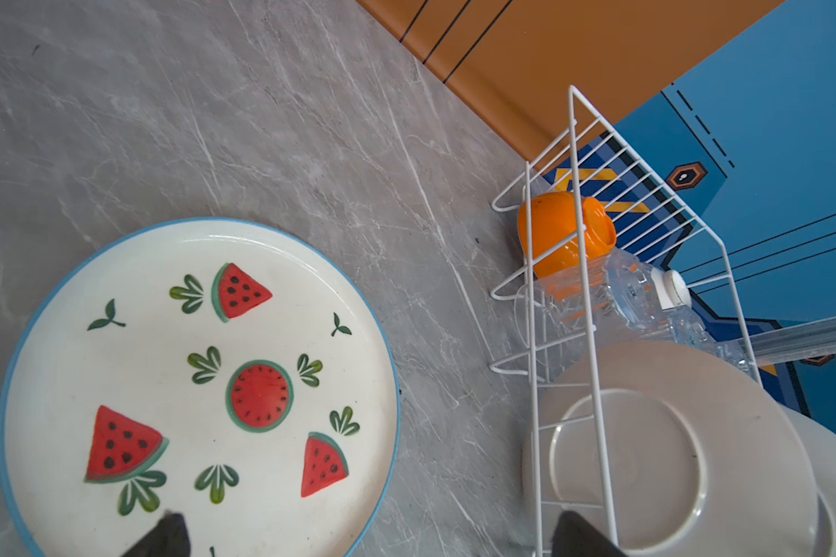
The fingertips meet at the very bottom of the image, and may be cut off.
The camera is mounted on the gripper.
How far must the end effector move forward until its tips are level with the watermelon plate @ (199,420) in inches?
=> It's 4.0 in.
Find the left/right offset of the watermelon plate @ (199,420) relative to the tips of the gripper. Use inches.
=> 3.7 in to the left.
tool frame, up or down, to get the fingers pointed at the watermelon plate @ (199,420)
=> You'd move down.
